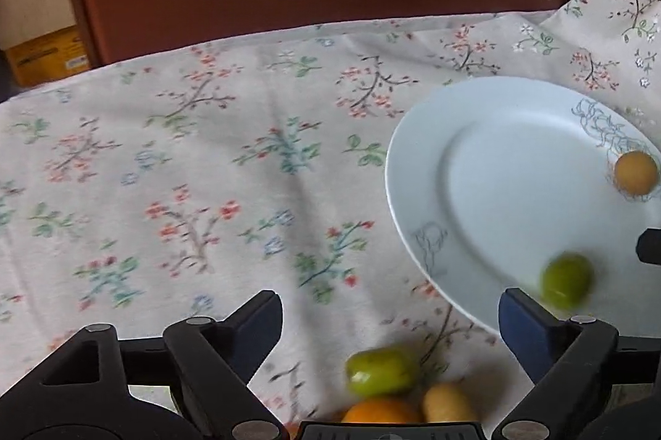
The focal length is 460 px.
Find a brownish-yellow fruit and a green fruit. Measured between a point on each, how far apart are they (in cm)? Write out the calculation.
Brownish-yellow fruit: at (636, 171), depth ~ 26.7 cm
Green fruit: at (378, 371), depth ~ 17.6 cm
Offset in the image plane ~ 18.3 cm
Depth offset = 26.7 - 17.6 = 9.1 cm
Total distance = sqrt(offset in the image plane**2 + depth offset**2) = sqrt(18.3**2 + 9.1**2) = 20.4 cm
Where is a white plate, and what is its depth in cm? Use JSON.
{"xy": [498, 169], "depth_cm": 27.8}
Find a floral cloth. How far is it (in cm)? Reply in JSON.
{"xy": [138, 196], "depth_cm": 23.8}
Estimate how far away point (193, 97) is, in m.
0.290
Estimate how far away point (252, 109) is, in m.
0.290
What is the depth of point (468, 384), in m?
0.195
